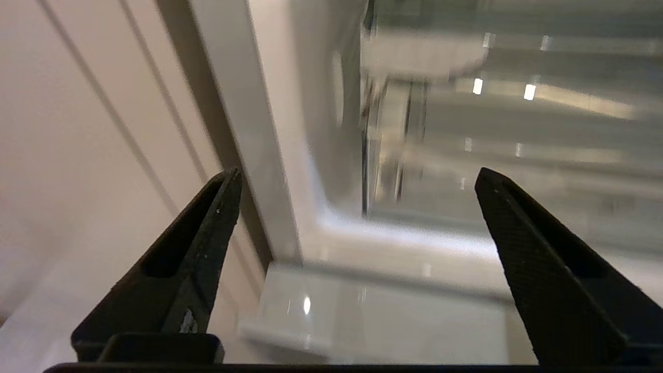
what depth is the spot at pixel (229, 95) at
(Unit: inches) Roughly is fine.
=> Roughly 6 inches from the viewpoint.
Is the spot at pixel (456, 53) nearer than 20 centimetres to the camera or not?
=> Yes.
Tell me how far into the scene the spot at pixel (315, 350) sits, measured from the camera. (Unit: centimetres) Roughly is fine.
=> I'd say 24 centimetres.
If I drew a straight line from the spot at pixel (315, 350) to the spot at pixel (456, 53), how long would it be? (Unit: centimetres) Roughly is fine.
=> About 21 centimetres, straight-line.
